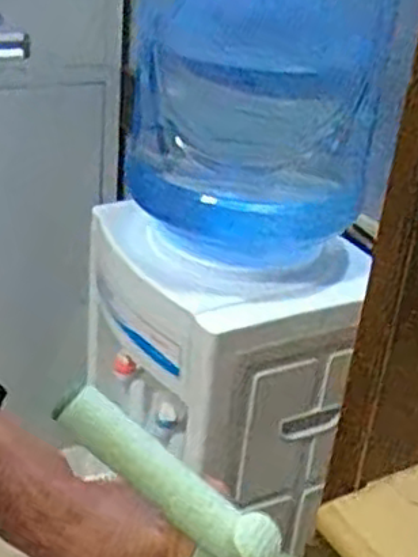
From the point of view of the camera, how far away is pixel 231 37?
2.828 ft

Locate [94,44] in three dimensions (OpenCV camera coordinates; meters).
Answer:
(-0.197, -0.402, 1.444)

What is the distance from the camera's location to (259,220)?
797 mm

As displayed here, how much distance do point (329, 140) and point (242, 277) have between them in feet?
0.564

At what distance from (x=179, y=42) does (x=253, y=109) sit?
106 millimetres

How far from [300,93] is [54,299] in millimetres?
848

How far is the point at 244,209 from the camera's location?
79.2 centimetres

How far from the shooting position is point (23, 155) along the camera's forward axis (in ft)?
4.844

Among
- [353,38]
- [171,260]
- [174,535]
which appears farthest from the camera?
[171,260]

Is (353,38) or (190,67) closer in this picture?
(353,38)

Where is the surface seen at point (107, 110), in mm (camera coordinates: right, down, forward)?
(-181, -299, 1503)

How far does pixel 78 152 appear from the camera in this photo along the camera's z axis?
4.940 feet

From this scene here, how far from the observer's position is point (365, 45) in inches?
30.18

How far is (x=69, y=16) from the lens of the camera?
1.410 metres

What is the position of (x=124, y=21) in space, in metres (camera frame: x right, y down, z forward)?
(-0.151, -0.455, 1.490)

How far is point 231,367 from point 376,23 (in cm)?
33.1

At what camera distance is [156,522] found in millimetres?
403

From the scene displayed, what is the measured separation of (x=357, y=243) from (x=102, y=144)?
704mm

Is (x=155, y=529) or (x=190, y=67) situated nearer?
(x=155, y=529)

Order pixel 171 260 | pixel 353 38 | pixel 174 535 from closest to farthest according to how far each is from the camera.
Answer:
pixel 174 535, pixel 353 38, pixel 171 260

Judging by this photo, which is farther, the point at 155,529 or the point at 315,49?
the point at 315,49

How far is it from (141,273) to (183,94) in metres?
0.233

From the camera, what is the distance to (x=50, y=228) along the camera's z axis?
154.4cm
